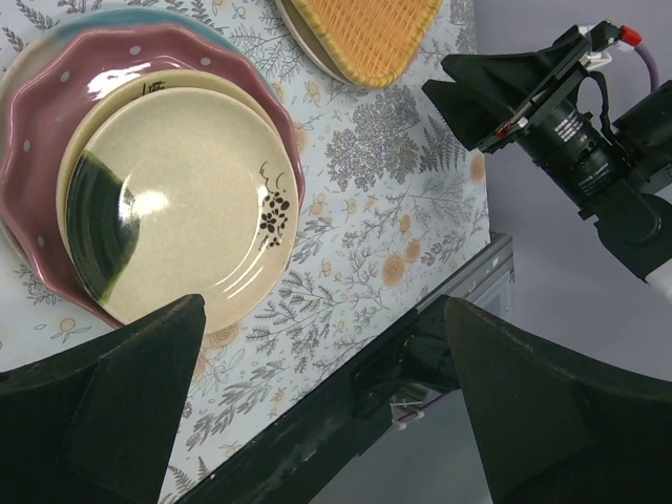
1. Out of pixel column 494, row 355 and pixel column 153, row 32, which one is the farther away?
Pixel column 153, row 32.
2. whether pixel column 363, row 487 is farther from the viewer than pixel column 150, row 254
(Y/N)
Y.
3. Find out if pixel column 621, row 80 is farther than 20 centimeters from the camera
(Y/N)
Y.
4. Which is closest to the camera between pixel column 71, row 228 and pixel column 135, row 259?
Pixel column 71, row 228.
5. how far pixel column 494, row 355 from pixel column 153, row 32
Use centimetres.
25.4 centimeters.
